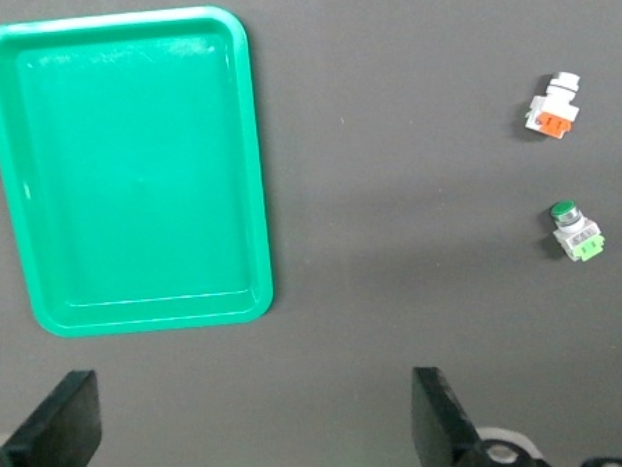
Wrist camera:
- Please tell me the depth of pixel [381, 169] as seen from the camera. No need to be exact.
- approx. 23 in
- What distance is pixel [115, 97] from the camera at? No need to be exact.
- approx. 21 in
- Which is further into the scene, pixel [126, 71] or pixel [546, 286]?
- pixel [546, 286]
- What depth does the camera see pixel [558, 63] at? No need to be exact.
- approx. 22 in
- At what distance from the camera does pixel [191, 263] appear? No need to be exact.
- approx. 24 in
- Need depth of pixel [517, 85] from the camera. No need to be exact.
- approx. 22 in
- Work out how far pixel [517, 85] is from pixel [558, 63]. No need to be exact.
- approx. 2 in
